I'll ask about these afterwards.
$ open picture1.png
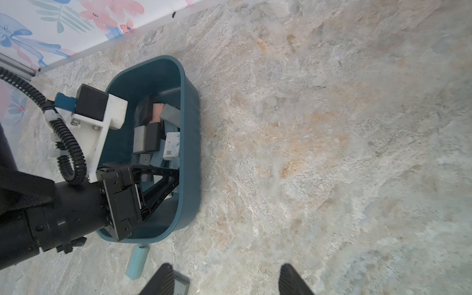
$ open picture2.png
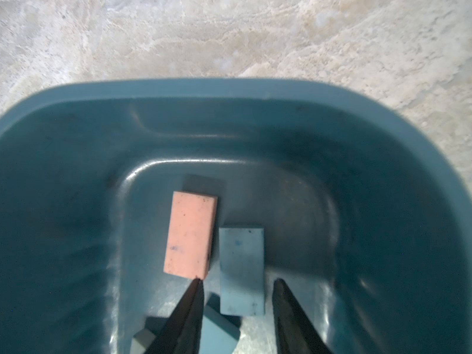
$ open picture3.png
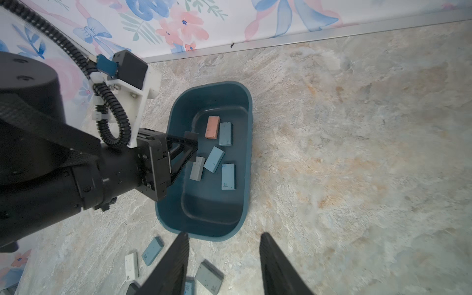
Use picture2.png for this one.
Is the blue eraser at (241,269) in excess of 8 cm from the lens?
yes

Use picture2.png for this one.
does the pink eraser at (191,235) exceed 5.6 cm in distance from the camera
yes

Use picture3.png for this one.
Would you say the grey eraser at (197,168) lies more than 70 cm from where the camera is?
no

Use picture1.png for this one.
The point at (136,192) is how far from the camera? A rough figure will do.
22 cm

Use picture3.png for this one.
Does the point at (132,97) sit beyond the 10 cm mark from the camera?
yes

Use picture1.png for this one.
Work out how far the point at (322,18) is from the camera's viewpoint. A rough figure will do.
30 cm

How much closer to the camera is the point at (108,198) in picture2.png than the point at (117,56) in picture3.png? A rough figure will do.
5 cm

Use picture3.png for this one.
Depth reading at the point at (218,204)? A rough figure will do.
31 cm

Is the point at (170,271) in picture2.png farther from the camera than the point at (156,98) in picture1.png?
no

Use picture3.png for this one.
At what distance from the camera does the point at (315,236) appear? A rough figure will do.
24 cm

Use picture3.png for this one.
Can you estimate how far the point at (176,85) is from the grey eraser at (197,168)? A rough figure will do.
23 cm

